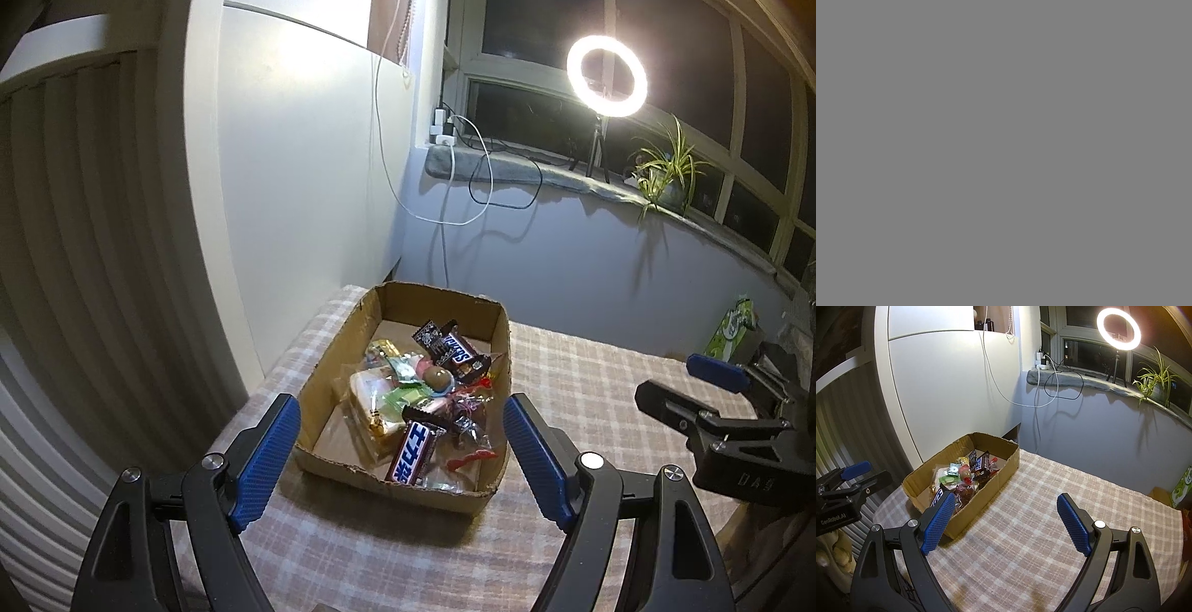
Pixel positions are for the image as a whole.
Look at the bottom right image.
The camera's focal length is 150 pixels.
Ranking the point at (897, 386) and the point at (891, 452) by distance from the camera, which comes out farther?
point at (891, 452)
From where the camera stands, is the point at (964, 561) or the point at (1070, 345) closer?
point at (964, 561)
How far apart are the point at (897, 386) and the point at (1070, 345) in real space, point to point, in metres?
1.450
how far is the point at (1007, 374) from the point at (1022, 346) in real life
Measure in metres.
0.219
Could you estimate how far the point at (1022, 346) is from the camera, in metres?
0.619
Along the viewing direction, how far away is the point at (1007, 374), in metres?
0.620
